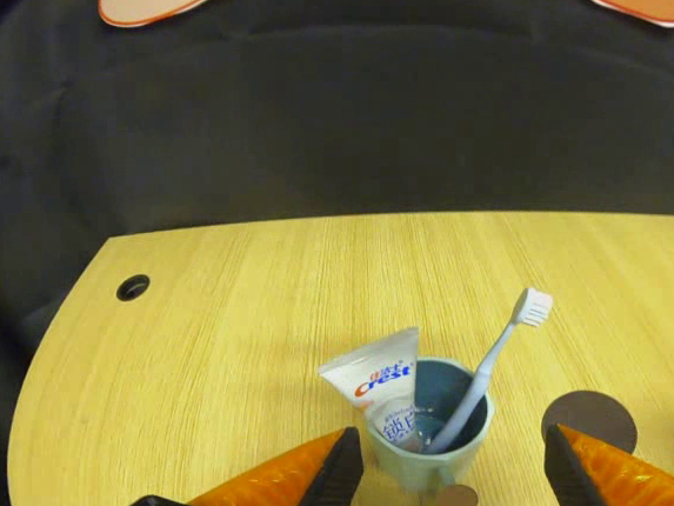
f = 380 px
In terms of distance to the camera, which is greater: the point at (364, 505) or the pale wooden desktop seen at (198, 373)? The pale wooden desktop seen at (198, 373).
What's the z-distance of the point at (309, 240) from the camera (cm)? About 56.5 centimeters.
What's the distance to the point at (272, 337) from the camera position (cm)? About 42.2 centimeters.
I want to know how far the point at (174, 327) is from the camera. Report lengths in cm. About 45.6 centimeters.
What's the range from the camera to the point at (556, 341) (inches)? About 13.5 inches.
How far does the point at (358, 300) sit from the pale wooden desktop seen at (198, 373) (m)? About 0.216 meters.
